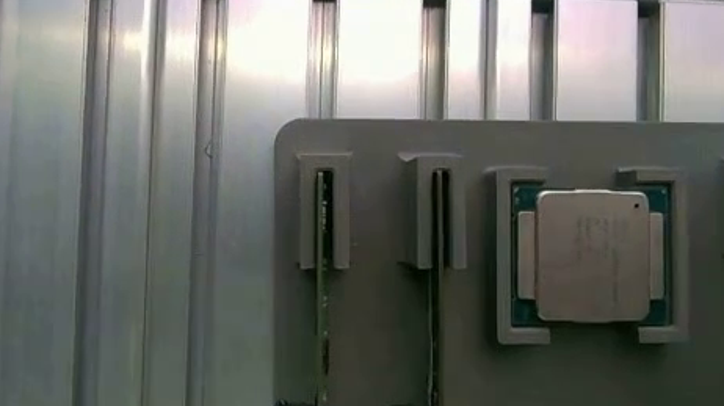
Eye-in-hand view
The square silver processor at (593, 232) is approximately 3.8 cm in width.
